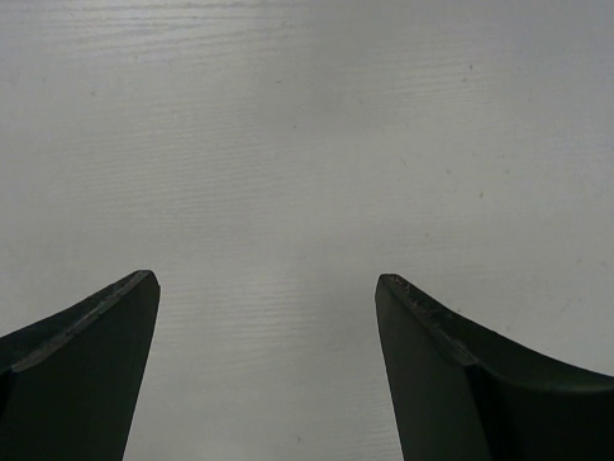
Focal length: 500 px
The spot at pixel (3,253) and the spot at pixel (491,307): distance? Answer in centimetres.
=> The distance is about 29.6 centimetres.
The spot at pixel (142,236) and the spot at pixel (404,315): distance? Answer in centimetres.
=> The distance is about 20.3 centimetres.
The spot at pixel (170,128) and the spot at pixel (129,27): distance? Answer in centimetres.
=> The distance is about 5.7 centimetres.
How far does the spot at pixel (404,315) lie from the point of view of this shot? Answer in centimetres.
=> I'd estimate 12.0 centimetres.
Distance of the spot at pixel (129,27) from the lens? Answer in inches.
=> Around 10.2 inches.
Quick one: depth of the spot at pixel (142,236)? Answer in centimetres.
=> 28.3 centimetres.
